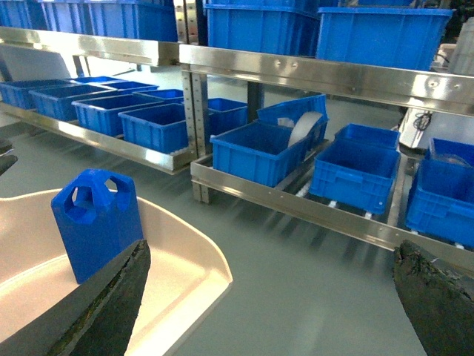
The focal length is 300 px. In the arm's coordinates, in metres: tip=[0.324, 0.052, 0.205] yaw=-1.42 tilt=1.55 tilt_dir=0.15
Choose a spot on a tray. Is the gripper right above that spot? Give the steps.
Tray: pixel (178, 274)
Spot straight below the gripper: below the picture
Gap right in the picture ~ -0.062 m
Gap up in the picture ~ 0.099 m
Picture right, in the arm's axes = (cos(yaw), sin(yaw)) = (cos(-1.42), sin(-1.42)) = (0.150, -0.989)
Picture up, in the arm's axes = (-sin(yaw), cos(yaw)) = (0.989, 0.150)
Move = gap right * picture right + gap up * picture up = -0.062 * (0.150, -0.989) + 0.099 * (0.989, 0.150) = (0.089, 0.076) m
Target = tip + move = (0.324, 0.052) + (0.089, 0.076) = (0.413, 0.128) m
Length of the move = sqrt(0.089**2 + 0.076**2) = 0.117 m
Lined up (within 0.02 m)? 0.117 >= 0.02, so no
